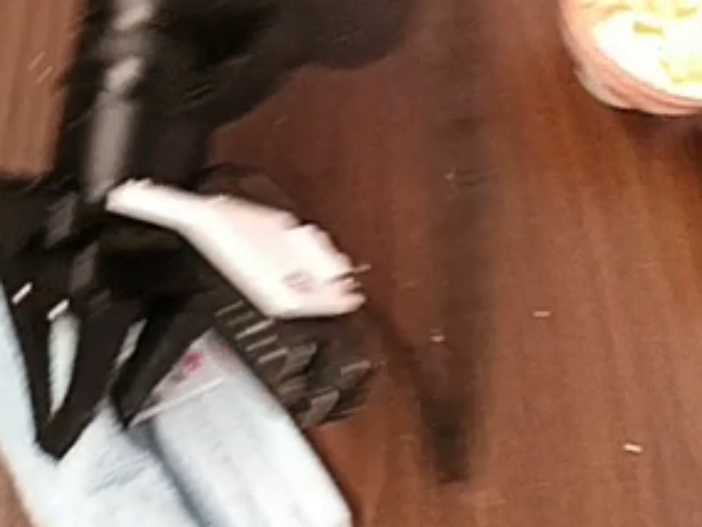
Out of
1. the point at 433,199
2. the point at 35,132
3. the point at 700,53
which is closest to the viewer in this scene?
the point at 35,132

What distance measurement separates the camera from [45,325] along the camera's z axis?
0.29 m

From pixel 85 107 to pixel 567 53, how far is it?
314 mm

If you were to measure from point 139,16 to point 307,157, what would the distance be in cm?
16.0

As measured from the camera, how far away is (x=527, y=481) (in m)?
0.37

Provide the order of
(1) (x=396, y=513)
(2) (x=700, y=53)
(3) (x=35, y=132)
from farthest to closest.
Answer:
(2) (x=700, y=53), (3) (x=35, y=132), (1) (x=396, y=513)

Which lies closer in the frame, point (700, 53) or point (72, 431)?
point (72, 431)

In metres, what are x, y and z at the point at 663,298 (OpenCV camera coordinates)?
(0.167, 0.017, 0.426)

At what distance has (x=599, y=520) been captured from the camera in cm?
36.9

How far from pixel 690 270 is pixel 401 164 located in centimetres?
17.1

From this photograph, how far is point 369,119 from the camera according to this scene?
16.77 inches

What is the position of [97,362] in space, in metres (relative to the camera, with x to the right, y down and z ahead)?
(-0.085, 0.033, 0.272)

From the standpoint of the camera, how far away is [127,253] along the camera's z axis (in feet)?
0.86

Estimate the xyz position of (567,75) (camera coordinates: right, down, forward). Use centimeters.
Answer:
(12.8, -10.8, 47.2)

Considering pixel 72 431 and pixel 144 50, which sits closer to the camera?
pixel 144 50

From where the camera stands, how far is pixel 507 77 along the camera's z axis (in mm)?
460

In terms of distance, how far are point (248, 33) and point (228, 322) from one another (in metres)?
0.08

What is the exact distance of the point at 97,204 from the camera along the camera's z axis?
25.8cm

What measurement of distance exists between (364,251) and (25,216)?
17.5 centimetres

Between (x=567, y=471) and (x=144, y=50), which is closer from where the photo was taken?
(x=144, y=50)

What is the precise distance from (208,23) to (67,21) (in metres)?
0.21

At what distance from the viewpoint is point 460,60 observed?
45.7 cm

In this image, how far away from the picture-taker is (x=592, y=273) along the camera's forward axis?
0.42 metres
